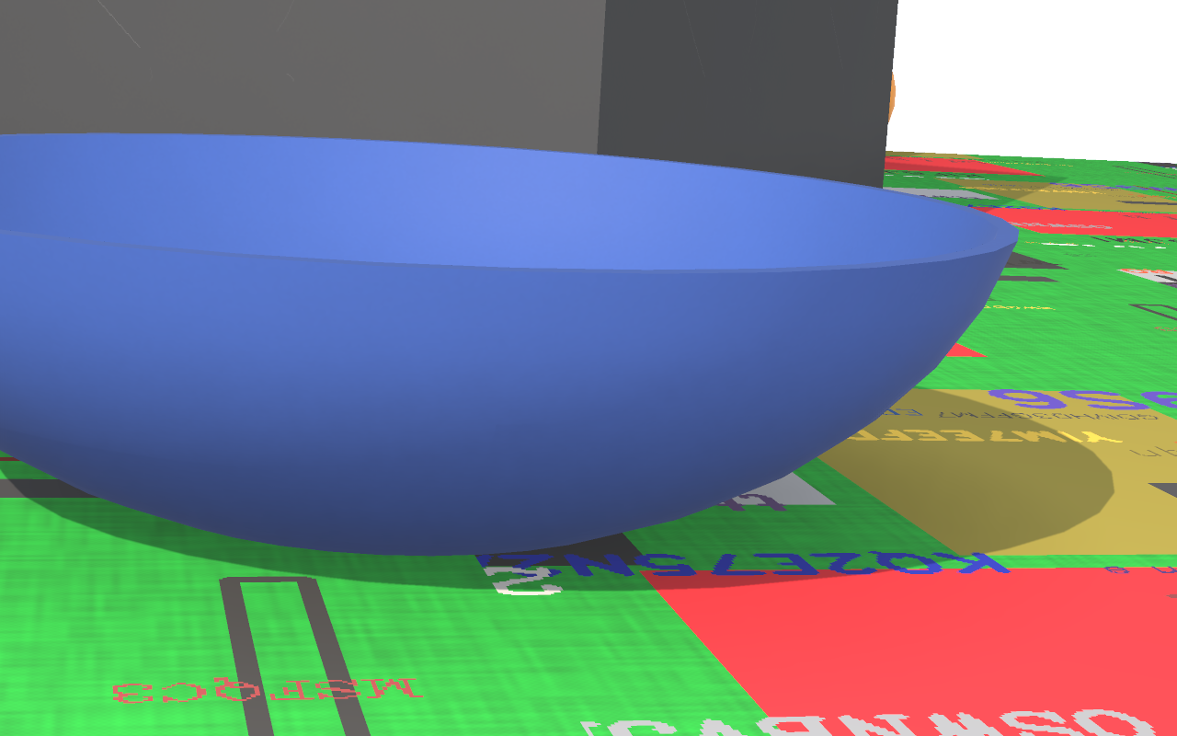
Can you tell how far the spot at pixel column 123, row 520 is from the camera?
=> 291 mm
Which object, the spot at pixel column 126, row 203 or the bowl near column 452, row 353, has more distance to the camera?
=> the spot at pixel column 126, row 203
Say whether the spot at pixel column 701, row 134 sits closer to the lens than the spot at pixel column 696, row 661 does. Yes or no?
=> no
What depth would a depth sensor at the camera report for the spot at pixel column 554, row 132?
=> 483 mm
